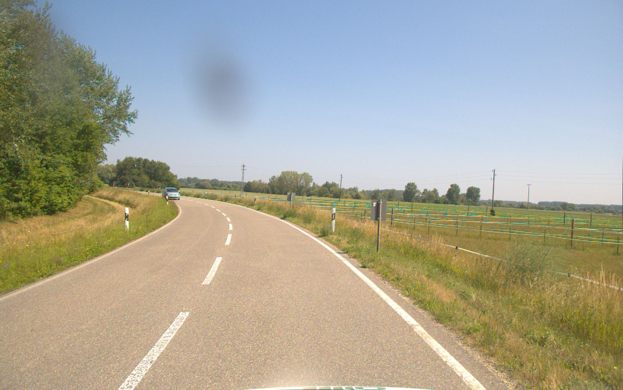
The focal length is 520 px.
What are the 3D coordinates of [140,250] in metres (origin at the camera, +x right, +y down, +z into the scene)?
(-4.72, 1.49, 14.07)

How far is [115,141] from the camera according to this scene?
4905cm

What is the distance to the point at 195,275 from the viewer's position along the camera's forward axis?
978 centimetres

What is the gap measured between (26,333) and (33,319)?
63 cm

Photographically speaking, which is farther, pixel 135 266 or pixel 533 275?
pixel 135 266

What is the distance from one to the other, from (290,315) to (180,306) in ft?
5.12

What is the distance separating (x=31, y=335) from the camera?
575 cm

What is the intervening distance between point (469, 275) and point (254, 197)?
126 feet

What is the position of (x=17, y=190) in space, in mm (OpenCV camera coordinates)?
(-17357, -42, 30413)

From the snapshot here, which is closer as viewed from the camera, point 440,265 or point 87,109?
point 440,265

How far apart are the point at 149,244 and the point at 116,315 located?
9463mm

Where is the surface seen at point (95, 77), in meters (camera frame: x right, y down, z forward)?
(-20.28, -9.98, 47.98)

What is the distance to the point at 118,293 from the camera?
26.6 feet

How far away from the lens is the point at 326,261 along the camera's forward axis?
38.9ft

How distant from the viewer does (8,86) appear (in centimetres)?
2297

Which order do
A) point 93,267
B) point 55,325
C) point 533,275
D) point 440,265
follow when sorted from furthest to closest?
point 440,265 → point 93,267 → point 533,275 → point 55,325

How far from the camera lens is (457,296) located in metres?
7.91

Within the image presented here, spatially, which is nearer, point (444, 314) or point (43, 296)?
point (444, 314)

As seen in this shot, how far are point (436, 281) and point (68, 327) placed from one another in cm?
588

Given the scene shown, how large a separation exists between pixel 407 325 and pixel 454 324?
606 millimetres

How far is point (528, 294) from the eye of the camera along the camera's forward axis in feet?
26.9

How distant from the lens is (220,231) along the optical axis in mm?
20339

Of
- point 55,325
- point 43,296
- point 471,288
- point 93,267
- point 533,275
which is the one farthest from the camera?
point 93,267
